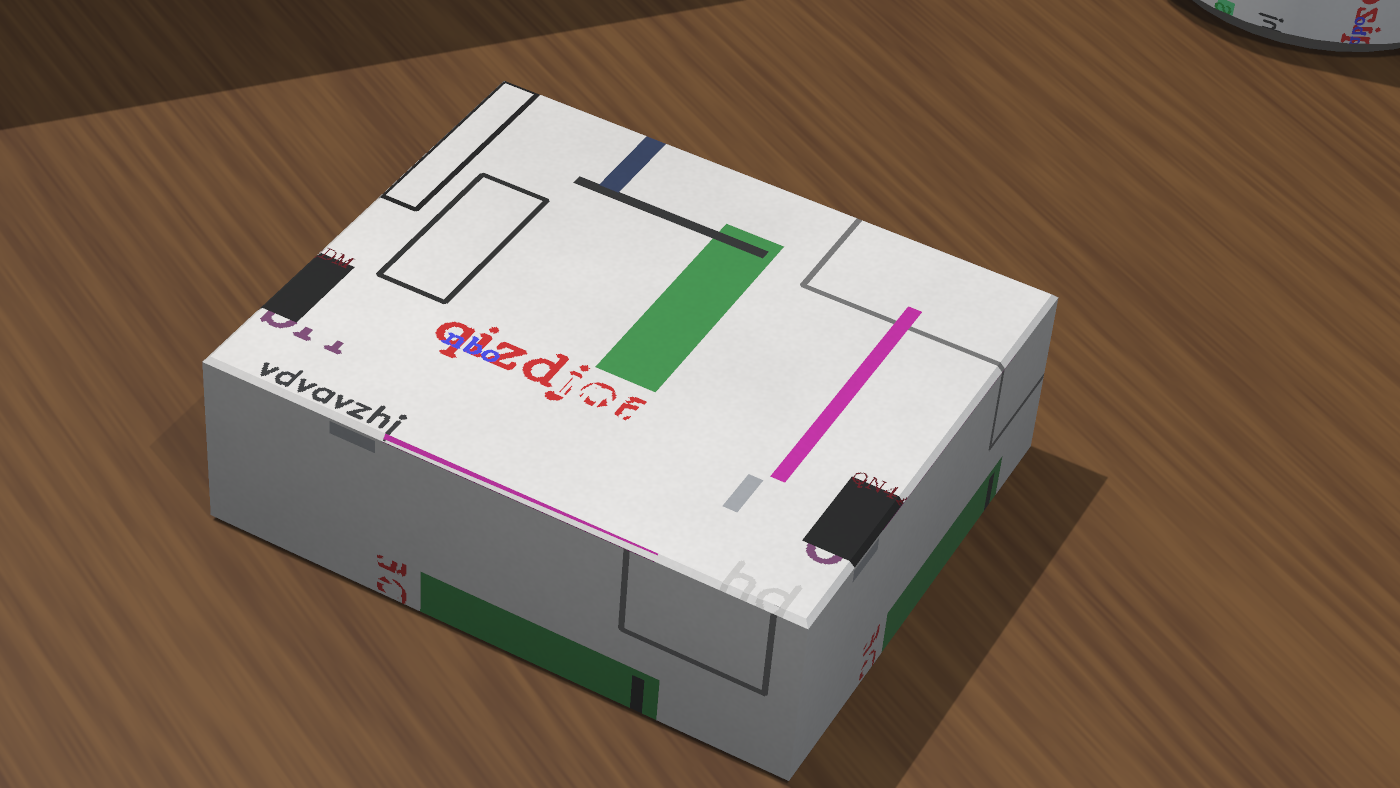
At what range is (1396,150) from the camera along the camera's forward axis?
52.5 cm

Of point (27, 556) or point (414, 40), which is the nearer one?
point (27, 556)

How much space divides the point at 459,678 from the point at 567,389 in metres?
0.042

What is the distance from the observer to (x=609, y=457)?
410 millimetres

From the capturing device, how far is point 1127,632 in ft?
1.428

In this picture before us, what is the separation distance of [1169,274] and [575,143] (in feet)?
0.333

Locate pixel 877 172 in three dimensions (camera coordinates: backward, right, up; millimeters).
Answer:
(-511, 29, 37)

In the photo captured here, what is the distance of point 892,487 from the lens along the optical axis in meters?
0.409

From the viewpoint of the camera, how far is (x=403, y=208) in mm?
447

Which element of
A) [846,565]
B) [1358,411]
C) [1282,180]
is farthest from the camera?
[1282,180]

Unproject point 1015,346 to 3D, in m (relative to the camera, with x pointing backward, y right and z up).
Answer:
(-0.433, 0.044, 0.007)

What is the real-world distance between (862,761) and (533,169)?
10.3 cm

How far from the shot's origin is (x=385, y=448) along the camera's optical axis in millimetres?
411

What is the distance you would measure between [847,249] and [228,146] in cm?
11.6

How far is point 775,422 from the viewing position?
41.7 centimetres

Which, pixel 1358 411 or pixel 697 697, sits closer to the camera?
pixel 697 697

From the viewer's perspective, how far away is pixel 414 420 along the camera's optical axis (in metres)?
0.413
